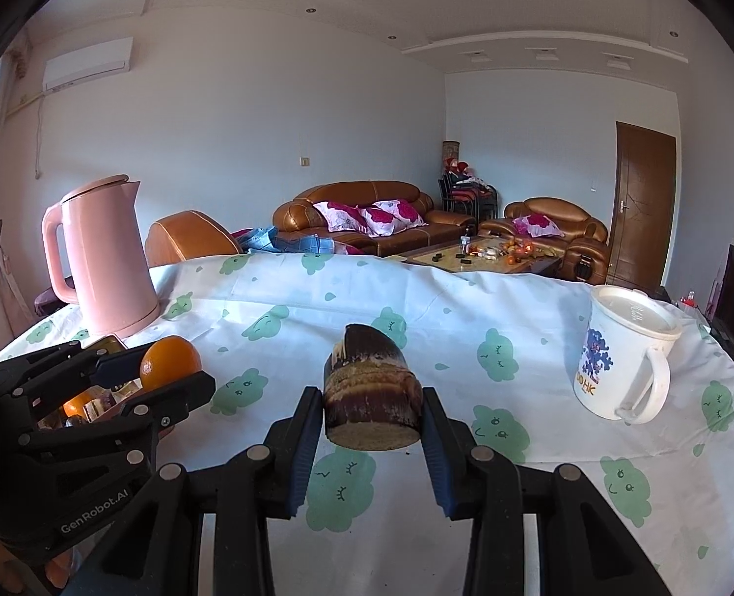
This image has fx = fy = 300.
Where along the depth axis is the spot at pixel (460, 217), counting from the camera? No need to be exact. -> Its depth is about 3.3 m.
How far does the camera sit from the spot at pixel (165, 285)? No need to be exact. -> Somewhere near 0.4 m.
how far is the spot at pixel (374, 493) from the spot at pixel (165, 285) in real life
No need to be exact. -> Best guess: 0.5 m.
I'd like to know which is nearer the camera: the spot at pixel (414, 222) or the spot at pixel (357, 312). -> The spot at pixel (357, 312), by the look of it.
Which is closer: the spot at pixel (374, 493), the spot at pixel (322, 81)? -> That's the spot at pixel (374, 493).
